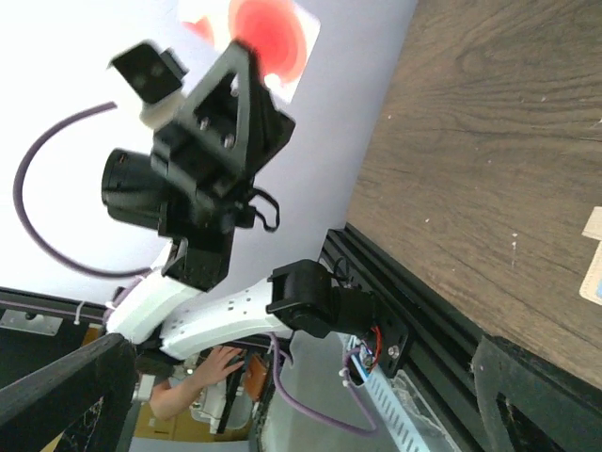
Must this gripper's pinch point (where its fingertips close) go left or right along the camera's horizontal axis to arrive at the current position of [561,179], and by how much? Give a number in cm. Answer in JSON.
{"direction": "right", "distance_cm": 21.4}

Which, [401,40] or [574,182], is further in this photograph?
[401,40]

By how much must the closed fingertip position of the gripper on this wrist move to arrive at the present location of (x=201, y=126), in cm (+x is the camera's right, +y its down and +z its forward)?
(-7.0, -10.4, 16.2)

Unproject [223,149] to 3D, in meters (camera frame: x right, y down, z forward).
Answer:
(-0.053, -0.054, 0.258)

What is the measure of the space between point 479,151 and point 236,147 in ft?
0.94

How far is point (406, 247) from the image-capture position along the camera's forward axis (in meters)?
0.49

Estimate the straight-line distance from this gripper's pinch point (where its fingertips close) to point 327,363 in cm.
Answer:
58.2

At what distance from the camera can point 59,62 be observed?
590 mm

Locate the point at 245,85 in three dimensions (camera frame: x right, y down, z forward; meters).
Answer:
(-0.033, -0.085, 0.221)

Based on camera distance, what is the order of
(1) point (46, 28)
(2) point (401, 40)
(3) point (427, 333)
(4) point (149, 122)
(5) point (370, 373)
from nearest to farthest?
(4) point (149, 122)
(3) point (427, 333)
(5) point (370, 373)
(1) point (46, 28)
(2) point (401, 40)

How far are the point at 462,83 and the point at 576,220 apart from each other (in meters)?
0.26

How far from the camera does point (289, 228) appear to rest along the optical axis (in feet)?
2.60

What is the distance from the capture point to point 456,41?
1.641 ft

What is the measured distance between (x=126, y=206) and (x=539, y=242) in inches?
14.31

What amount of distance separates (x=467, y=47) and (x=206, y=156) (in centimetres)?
39.3

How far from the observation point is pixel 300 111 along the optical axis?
0.73 m

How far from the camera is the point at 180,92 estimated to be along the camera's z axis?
0.929 ft

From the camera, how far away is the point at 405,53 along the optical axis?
2.130ft

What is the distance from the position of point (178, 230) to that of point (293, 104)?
1.475 ft

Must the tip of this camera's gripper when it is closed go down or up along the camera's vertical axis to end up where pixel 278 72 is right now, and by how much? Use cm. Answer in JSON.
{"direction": "up", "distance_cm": 12.3}

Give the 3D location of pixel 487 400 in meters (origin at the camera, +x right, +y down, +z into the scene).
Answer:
(0.045, 0.042, 0.087)

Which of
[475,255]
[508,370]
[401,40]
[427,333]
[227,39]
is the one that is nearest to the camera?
[508,370]

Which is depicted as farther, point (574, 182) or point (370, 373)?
point (370, 373)

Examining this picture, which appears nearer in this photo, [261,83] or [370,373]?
[261,83]

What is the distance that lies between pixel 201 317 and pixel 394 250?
0.28 m

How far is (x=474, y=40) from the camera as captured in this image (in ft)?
1.51

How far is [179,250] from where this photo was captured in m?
0.39
